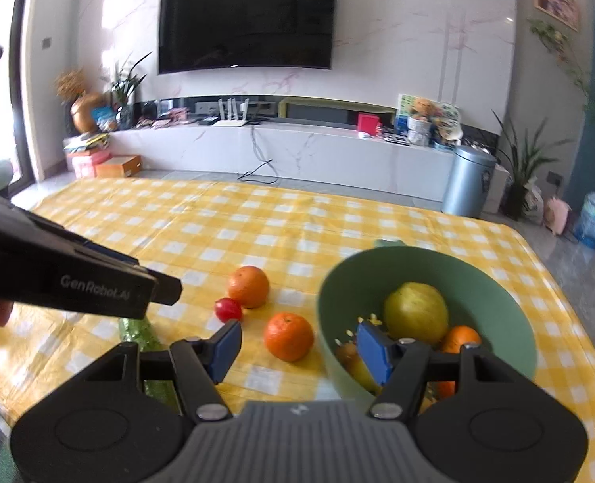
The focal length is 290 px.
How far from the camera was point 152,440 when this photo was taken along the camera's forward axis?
0.042 m

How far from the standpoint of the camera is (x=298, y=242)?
445 millimetres

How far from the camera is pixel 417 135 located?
1.659 metres

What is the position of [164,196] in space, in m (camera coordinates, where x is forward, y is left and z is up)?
(0.574, 0.278, 0.097)

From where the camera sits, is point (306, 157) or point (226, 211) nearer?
point (226, 211)

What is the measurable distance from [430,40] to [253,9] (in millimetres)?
1117

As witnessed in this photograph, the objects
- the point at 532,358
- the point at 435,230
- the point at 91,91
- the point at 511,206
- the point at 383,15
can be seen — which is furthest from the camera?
the point at 91,91

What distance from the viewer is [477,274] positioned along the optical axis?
0.877 ft

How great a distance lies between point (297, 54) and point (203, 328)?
177.3 centimetres

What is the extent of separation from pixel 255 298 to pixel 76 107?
253.9cm

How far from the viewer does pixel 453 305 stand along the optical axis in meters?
0.285

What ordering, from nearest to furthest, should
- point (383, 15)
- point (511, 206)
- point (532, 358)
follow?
point (532, 358), point (383, 15), point (511, 206)

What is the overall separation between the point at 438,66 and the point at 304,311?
1900mm

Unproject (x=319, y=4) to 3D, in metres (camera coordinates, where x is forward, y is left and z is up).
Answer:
(1.353, -0.128, 1.424)

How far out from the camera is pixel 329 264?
1.316ft

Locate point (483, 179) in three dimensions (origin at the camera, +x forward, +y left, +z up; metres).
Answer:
(1.330, -0.980, 0.338)

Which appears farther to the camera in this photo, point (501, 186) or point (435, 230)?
point (501, 186)

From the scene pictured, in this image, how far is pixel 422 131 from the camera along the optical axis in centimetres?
164.0

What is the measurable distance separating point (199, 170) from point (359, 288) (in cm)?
182.9

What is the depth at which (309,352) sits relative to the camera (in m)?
0.274

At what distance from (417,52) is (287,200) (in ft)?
5.373

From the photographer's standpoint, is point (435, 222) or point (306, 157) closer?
point (435, 222)

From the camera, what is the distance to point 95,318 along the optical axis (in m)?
0.285
